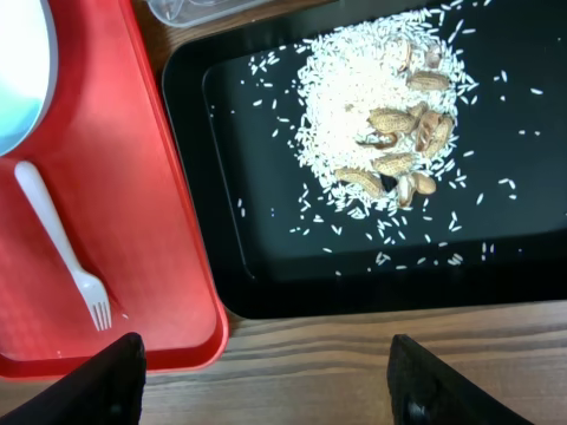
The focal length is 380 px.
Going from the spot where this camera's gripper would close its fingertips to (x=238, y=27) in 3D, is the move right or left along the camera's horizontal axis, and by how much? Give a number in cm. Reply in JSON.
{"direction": "left", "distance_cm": 2.2}

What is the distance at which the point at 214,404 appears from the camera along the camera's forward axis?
34.5 centimetres

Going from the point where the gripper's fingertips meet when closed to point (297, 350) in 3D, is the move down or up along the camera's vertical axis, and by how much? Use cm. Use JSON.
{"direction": "down", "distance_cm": 7.7}

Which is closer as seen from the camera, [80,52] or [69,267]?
[80,52]

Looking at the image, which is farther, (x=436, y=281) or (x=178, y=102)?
(x=436, y=281)

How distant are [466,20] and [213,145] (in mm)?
175

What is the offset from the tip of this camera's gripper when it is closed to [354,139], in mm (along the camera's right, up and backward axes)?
(51, 82, -157)

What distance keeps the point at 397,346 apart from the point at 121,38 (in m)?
0.273

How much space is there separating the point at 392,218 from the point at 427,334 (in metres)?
0.092

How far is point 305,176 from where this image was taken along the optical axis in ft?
0.880

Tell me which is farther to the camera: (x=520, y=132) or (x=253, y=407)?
(x=253, y=407)

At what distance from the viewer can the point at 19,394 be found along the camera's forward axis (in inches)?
15.63

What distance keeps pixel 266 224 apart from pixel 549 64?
0.199 meters

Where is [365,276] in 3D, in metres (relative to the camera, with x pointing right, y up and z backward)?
(0.059, -0.047, -0.282)

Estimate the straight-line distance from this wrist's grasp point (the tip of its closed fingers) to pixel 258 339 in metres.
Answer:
0.232

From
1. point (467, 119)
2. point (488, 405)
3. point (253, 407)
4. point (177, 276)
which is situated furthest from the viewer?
point (253, 407)

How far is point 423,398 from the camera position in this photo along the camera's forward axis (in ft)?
0.250

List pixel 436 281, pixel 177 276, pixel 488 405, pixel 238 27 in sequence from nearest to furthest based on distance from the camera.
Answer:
pixel 488 405 < pixel 238 27 < pixel 436 281 < pixel 177 276

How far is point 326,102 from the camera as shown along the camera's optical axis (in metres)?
0.250

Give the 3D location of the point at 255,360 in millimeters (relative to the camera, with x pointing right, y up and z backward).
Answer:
(-24, -125, -322)

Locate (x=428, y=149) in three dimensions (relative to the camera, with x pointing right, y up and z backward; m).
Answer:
(0.091, 0.040, -0.245)

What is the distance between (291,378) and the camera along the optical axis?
320 mm

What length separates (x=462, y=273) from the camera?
266 mm

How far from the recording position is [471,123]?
0.240m

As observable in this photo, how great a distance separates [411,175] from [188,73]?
0.520 feet

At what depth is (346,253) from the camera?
0.280 meters

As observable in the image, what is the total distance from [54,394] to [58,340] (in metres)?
0.365
